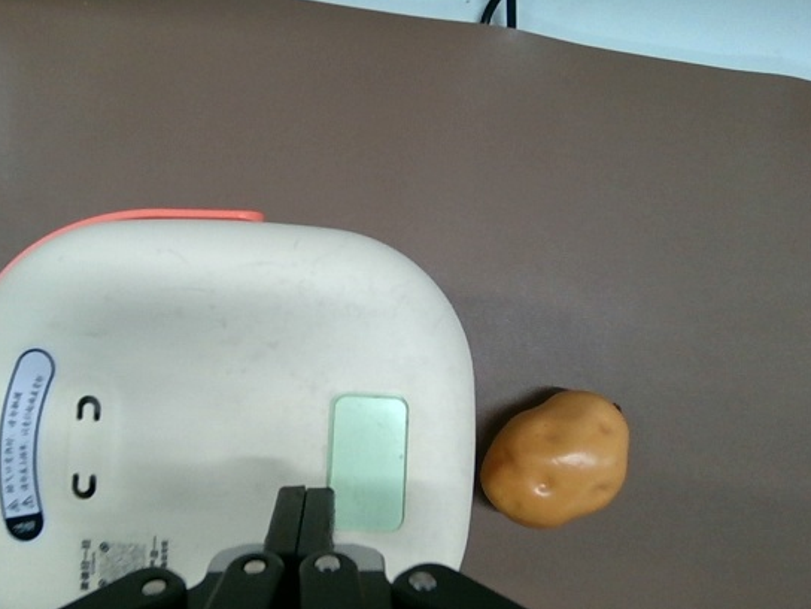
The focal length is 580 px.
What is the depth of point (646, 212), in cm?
38.2
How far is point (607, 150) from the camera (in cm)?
38.5
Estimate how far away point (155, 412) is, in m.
0.193
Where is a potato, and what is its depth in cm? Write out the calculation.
Pixel: (555, 464)
Edge pixels: (487, 496), (626, 427)
Apparent size = sqrt((626 - 487)^2 + (496 - 427)^2) = 155 px
Physical size ≈ 8.9 cm
Distance from the camera = focal length * physical size / apparent size = 580 * 8.9 / 155 = 33.3 cm
